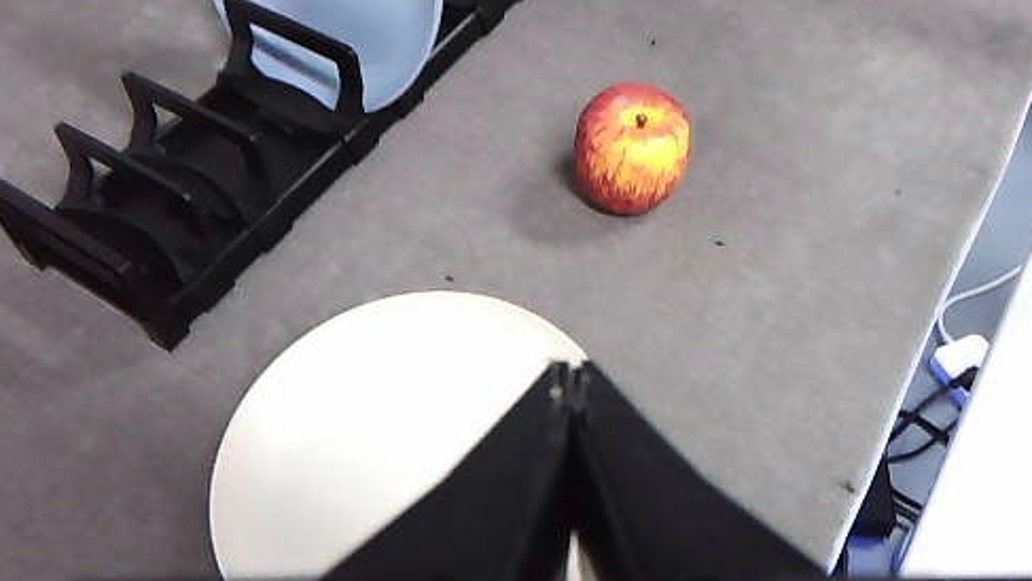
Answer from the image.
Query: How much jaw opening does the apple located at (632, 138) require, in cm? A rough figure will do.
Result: My estimate is 7 cm.
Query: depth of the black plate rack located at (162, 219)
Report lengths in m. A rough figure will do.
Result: 0.57 m.
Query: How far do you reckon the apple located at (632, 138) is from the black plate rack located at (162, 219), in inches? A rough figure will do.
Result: 11 in
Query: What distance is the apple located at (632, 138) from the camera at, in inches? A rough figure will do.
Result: The apple located at (632, 138) sits about 22 in away.
